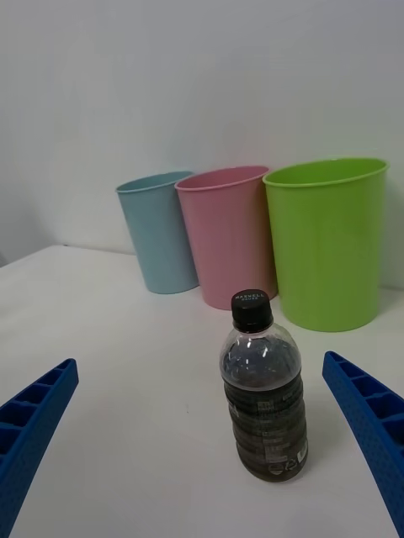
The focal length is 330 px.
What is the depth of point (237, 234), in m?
0.526
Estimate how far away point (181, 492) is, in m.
0.313
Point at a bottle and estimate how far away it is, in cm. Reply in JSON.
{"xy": [263, 388], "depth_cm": 25.6}
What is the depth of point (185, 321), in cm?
58.7
